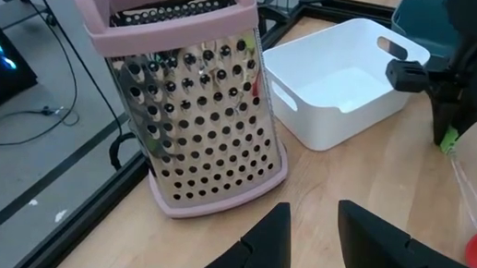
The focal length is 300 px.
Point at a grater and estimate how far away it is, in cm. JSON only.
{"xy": [177, 44], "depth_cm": 19.3}
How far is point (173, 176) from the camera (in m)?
0.274
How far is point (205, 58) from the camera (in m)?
0.208
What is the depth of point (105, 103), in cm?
168.9
